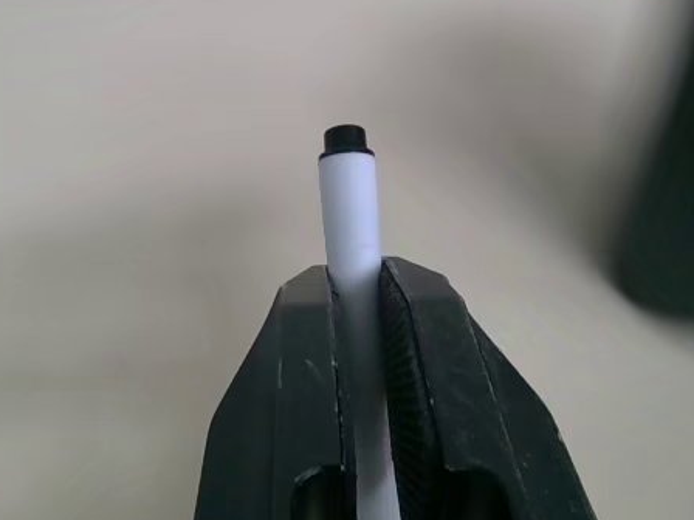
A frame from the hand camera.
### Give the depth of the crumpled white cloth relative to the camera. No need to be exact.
I can't answer that: there isn't a crumpled white cloth in the photo.

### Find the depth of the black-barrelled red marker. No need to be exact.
I can't spot any black-barrelled red marker.

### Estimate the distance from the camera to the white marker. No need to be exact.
0.09 meters

